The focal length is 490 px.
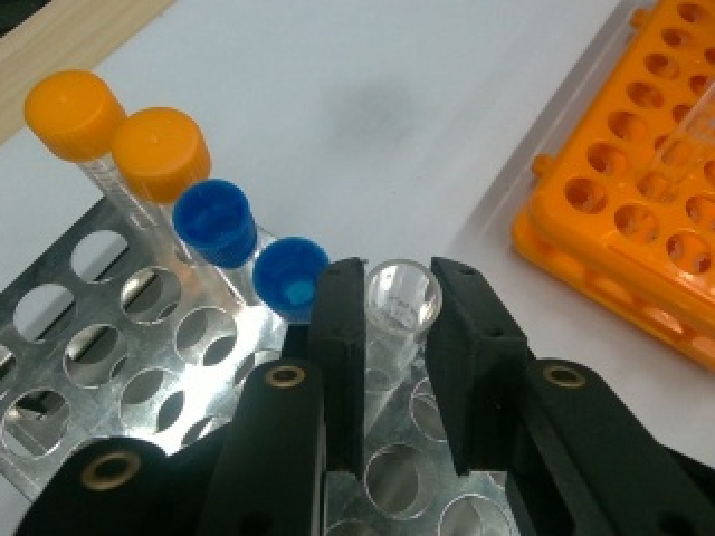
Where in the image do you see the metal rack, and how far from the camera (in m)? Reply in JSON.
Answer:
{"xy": [45, 369], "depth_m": 0.142}

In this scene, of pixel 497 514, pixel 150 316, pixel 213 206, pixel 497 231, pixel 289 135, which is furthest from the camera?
pixel 289 135

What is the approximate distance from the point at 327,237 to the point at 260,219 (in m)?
0.036

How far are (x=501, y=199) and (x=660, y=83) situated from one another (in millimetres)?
87

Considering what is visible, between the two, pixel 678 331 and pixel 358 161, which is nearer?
pixel 678 331

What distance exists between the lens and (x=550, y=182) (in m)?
0.203

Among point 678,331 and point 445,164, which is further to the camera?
point 445,164

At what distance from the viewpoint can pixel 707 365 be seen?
8.23 inches

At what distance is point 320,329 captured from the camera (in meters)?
0.079

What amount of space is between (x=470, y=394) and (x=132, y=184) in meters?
0.088

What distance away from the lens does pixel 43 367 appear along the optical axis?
0.465 feet

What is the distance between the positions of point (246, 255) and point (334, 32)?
0.258 metres

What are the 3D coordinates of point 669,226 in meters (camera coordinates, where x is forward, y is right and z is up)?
(0.195, 0.125, 0.017)

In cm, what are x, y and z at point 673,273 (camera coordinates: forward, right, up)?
(18.6, 12.1, -0.2)

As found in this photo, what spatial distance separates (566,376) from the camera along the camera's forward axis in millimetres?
74

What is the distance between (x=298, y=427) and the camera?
0.201ft

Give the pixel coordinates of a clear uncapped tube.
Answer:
[403, 302]

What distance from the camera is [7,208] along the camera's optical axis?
0.812ft

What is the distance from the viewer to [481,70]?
11.54 inches
